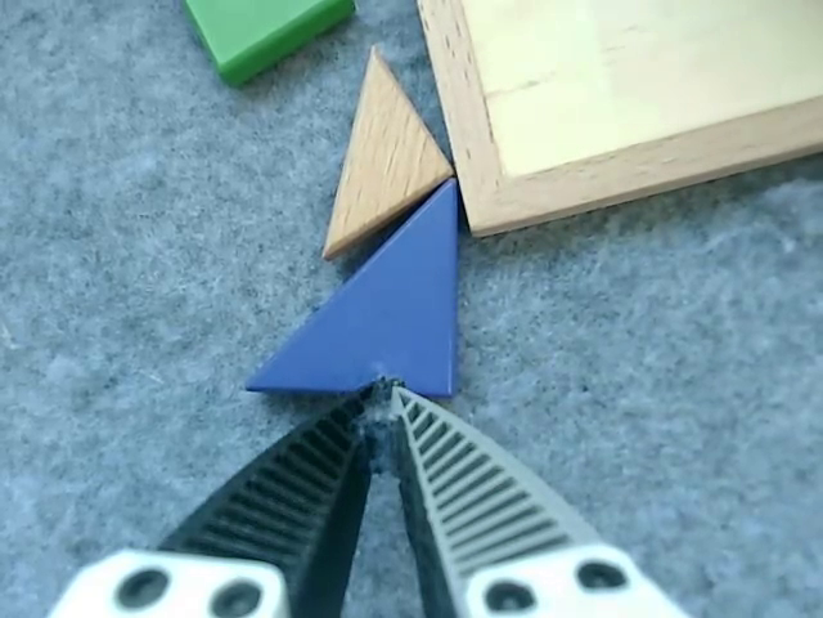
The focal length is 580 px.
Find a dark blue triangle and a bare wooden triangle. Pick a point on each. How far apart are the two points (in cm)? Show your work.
Dark blue triangle: at (385, 323), depth ≈ 12.2 cm
Bare wooden triangle: at (385, 161), depth ≈ 12.5 cm
Gap across the image ≈ 3.5 cm
Depth gap = 12.5 − 12.2 = 0.3 cm
Distance = √(gap across the image² + depth gap²) = √(3.5² + 0.3²) = 3.5 cm
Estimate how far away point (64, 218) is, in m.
0.145
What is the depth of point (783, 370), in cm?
11.9
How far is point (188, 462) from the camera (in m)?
0.137
